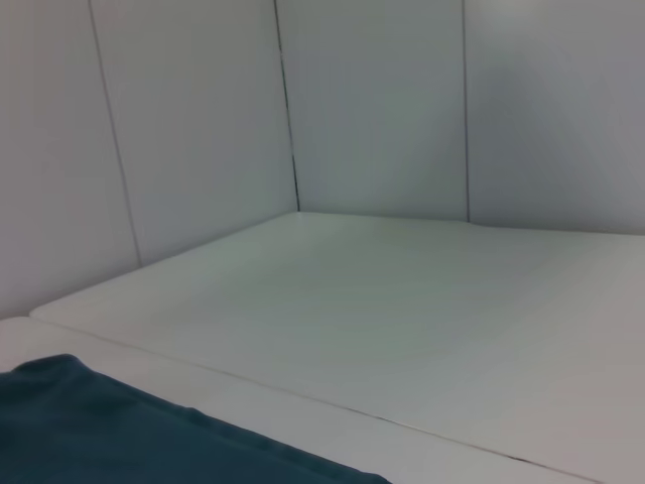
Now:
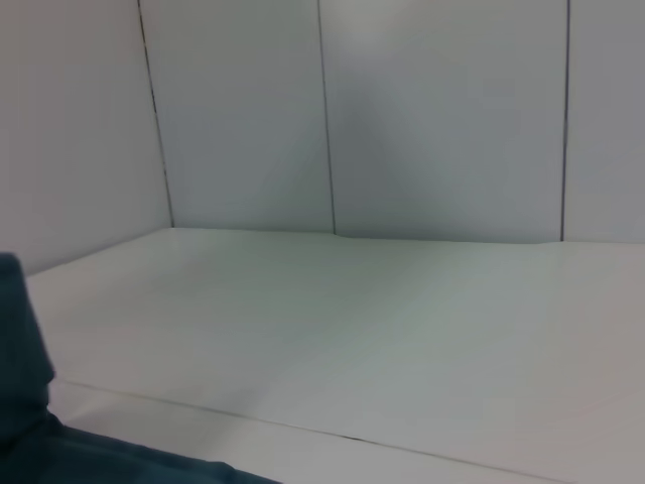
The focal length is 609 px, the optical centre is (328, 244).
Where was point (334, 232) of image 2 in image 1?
[468, 220]
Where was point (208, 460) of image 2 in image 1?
[352, 465]
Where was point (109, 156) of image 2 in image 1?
[241, 141]
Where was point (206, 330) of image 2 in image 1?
[339, 320]
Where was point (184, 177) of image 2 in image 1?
[312, 162]
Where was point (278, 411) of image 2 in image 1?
[424, 417]
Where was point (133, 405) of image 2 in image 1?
[272, 397]
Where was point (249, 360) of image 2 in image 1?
[387, 356]
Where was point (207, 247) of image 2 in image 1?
[334, 233]
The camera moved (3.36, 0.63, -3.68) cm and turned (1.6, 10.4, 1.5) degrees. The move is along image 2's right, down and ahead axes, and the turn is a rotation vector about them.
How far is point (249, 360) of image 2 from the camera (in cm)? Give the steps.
In image 1: (387, 356)
Lens distortion: small
Corrected for the turn = (387, 356) rotated by (-1.6, -10.4, -1.5) degrees = (279, 373)
Shift in x = 279 - 249 = 30 px
Pixels from centre = 279 - 328 = -49 px
Depth = (focal length × move right - pixels from centre × move ahead) / shift = (609 × 3.36 - (-49) × (-3.68)) / 30 = (2046.24 - 180.32) / 30 = 1865.92 / 30 = 62.2 cm
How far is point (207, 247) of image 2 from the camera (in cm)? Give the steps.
In image 1: (334, 233)
Lens distortion: small
Corrected for the turn = (334, 233) rotated by (-1.6, -10.4, -1.5) degrees = (222, 251)
Shift in x = 222 - 207 = 15 px
Pixels from centre = 222 - 328 = -106 px
Depth = (focal length × move right - pixels from centre × move ahead) / shift = (609 × 3.36 - (-106) × (-3.68)) / 15 = (2046.24 - 390.08) / 15 = 1656.16 / 15 = 110.4 cm
